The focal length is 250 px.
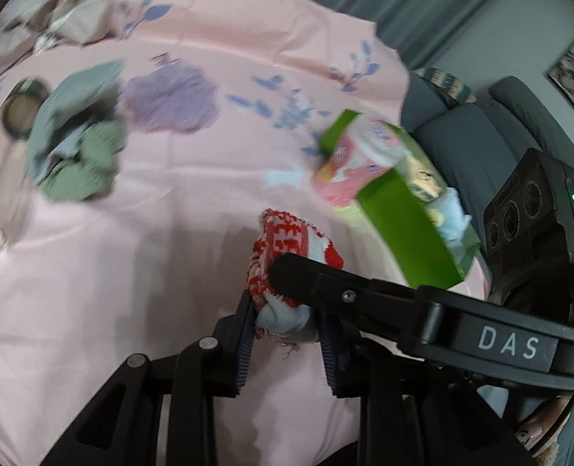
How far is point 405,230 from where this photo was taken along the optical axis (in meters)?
0.269

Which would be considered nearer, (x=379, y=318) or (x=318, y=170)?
(x=379, y=318)

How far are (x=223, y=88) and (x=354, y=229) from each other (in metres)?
0.283

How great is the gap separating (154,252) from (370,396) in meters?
0.165

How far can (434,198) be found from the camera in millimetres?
319

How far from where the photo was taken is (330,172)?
26.9 cm

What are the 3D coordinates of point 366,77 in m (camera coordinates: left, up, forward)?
(-0.228, 0.449, 0.574)

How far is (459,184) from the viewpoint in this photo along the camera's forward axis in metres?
0.689

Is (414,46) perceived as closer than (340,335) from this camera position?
No

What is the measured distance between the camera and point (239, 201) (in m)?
0.225

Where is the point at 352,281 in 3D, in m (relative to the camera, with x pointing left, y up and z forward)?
(-0.024, -0.018, 0.088)

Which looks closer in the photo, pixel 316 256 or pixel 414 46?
pixel 316 256

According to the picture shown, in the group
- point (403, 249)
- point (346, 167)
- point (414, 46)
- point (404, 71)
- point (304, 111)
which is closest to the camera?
point (346, 167)

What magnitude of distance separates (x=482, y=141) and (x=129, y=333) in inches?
42.52

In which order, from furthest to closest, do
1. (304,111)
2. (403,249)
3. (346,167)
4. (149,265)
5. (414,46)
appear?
(414,46), (304,111), (403,249), (346,167), (149,265)

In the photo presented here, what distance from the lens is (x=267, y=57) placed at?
1.588 feet

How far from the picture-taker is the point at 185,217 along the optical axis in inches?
7.43

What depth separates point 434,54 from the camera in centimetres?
98.0

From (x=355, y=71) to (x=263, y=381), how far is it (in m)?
0.712

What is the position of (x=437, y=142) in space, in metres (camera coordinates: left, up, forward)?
(-0.567, 0.342, 0.751)

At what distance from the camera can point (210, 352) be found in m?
0.071

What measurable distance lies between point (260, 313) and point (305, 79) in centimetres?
56.7

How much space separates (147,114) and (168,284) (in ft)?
0.566
